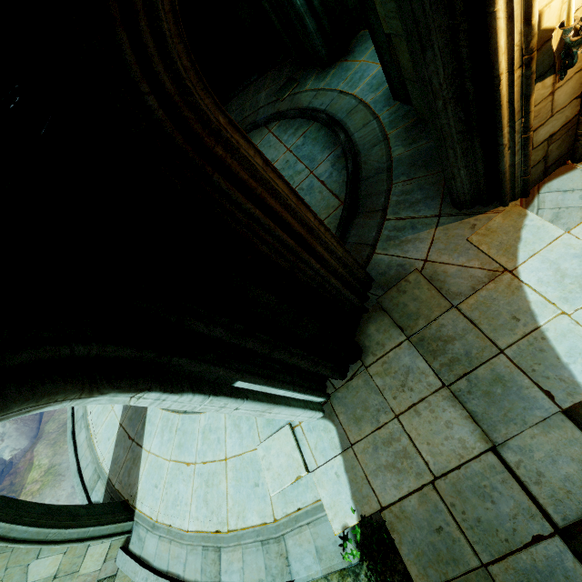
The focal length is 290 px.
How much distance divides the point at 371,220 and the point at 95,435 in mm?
9463

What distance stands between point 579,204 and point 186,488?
791cm

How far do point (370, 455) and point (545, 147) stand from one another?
463 centimetres

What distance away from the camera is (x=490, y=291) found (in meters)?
3.95

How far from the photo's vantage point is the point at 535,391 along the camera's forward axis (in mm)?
3307

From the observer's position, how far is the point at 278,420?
512 centimetres

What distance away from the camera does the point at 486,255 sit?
4.20 meters

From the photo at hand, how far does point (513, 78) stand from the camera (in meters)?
2.83

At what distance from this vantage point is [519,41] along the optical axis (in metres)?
2.57

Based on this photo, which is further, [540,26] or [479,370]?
[479,370]

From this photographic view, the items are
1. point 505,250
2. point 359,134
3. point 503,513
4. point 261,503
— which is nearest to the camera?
point 503,513

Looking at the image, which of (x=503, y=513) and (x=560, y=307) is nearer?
(x=503, y=513)

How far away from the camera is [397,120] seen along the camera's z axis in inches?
246

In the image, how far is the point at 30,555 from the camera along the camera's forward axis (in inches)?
193

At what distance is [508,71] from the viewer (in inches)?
110

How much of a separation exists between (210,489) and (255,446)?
4.17ft

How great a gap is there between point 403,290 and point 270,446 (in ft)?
11.2

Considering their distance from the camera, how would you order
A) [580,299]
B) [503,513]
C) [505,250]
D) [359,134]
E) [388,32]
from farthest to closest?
[359,134] → [388,32] → [505,250] → [580,299] → [503,513]

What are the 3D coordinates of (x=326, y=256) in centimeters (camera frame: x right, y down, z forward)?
(48, -45, 387)

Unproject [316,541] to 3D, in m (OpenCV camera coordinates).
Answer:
(0.36, 3.48, 4.05)

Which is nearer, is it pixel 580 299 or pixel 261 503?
pixel 580 299

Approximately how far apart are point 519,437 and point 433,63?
404 cm

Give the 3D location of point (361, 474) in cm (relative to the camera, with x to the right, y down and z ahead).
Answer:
(97, 253, 402)
